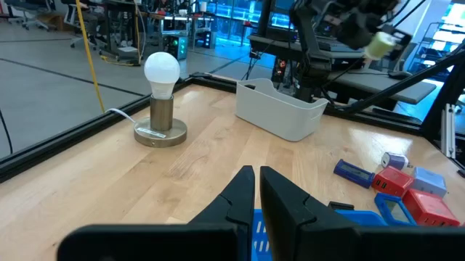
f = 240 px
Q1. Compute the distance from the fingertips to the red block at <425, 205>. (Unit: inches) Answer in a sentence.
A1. Measured from the fingertips, the red block at <425, 205> is 14.1 inches away.

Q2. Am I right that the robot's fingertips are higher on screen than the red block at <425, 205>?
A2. Yes.

